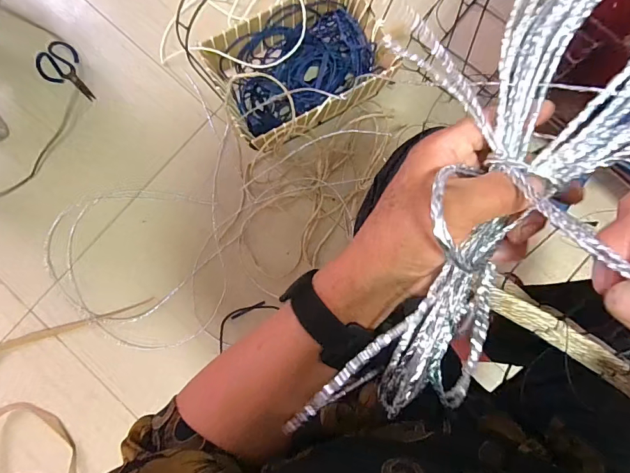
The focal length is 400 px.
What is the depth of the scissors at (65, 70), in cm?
93.7
